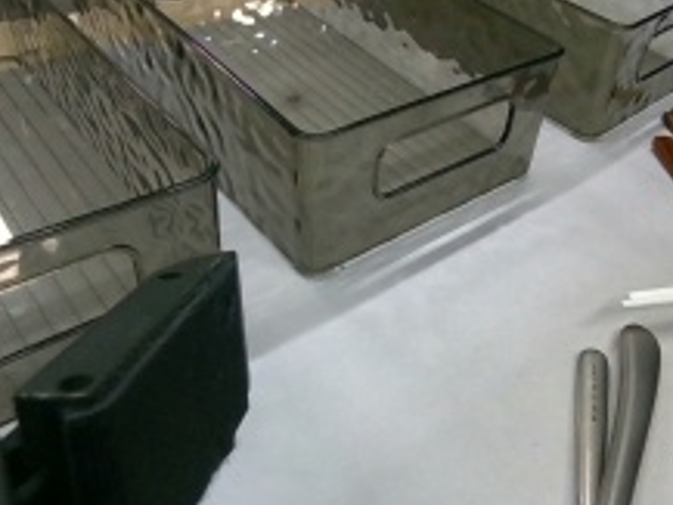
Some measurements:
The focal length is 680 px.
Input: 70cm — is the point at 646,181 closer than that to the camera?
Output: Yes.
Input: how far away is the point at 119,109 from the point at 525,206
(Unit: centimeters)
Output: 19.9
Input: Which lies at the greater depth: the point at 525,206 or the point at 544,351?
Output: point at 525,206
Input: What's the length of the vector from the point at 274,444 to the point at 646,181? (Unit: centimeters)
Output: 25.6
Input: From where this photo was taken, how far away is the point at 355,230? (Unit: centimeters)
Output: 30.2
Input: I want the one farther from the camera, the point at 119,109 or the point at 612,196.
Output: point at 612,196
